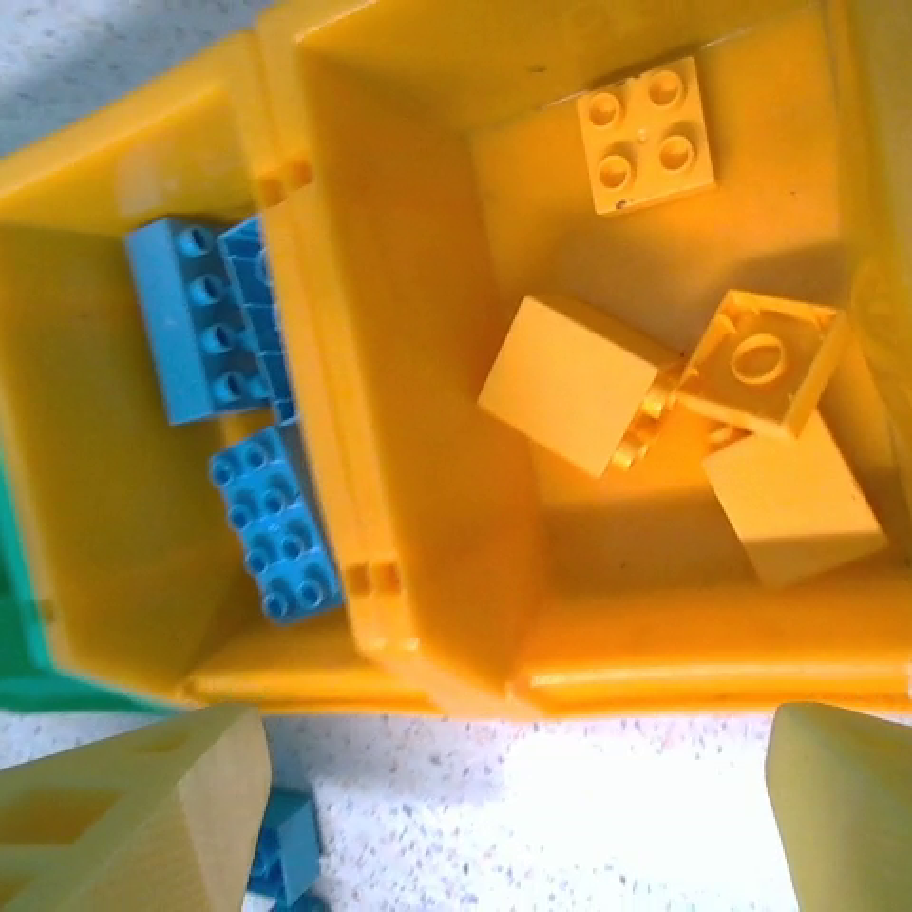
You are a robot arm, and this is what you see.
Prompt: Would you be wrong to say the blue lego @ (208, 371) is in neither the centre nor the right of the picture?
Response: no

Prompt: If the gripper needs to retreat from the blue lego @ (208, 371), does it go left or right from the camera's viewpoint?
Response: right

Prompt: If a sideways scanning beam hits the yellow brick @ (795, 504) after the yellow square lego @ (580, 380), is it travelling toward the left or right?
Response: right

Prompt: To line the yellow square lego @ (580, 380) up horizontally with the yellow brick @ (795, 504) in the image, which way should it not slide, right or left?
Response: left

